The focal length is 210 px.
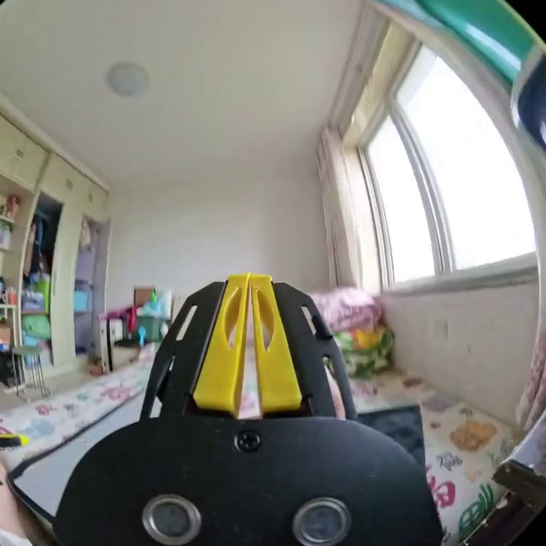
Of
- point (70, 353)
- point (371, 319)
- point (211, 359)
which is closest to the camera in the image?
point (211, 359)

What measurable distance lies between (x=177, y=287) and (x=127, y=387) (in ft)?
5.967

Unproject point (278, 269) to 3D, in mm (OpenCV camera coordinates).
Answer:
(79, -51, 2754)

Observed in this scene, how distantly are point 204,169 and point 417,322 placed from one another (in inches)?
126.36

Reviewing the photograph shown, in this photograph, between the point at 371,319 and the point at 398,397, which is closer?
the point at 398,397

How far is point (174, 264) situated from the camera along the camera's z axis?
2.670m

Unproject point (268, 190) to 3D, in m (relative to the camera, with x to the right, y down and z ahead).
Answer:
(-0.048, -1.206, 2.952)

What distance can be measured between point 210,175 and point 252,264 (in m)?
1.574

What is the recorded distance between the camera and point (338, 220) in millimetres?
2226

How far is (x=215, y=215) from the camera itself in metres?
2.841

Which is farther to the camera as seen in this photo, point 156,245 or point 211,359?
point 156,245

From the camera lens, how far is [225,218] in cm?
283.7

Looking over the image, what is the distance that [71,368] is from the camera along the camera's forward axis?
1.810m

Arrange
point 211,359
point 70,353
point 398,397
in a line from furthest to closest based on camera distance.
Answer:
1. point 70,353
2. point 398,397
3. point 211,359

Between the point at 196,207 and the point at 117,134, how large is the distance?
5.019 ft

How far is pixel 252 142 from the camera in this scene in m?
2.458

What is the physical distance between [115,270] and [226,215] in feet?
6.171

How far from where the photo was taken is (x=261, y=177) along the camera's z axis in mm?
2991

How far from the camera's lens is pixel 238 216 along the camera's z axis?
2853mm

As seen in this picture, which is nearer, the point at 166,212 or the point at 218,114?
the point at 218,114

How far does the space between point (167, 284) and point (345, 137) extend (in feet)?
9.472

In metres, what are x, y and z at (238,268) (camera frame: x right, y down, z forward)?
(-0.455, -0.061, 2.710)

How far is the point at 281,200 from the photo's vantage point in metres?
2.927
